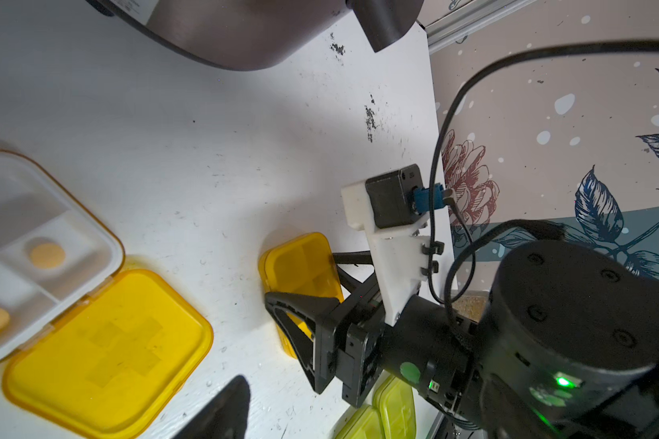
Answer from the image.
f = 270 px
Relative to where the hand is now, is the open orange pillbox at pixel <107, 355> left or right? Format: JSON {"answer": "left"}
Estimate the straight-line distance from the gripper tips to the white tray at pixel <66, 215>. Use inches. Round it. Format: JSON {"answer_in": 6}
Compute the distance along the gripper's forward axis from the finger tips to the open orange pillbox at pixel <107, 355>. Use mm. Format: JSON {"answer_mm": 41}
